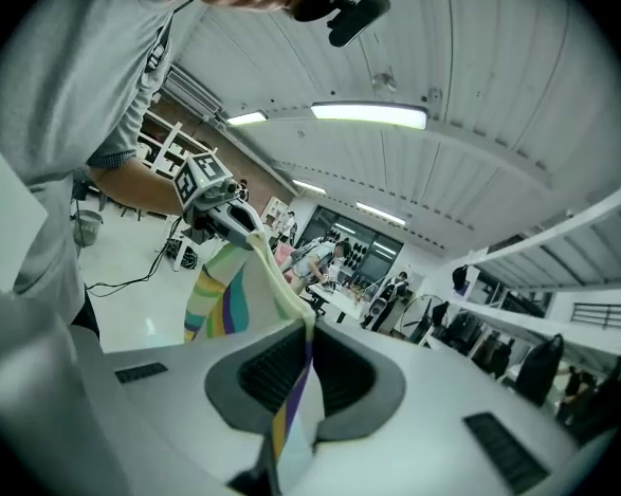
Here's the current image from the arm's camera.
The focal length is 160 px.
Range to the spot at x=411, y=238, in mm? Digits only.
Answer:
4270
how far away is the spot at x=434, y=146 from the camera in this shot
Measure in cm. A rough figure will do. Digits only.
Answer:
137
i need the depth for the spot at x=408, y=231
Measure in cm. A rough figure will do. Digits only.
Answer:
427
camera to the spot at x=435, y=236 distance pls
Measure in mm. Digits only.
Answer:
3458
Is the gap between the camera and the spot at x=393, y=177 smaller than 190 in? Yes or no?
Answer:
Yes.
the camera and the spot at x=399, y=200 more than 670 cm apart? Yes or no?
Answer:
No.
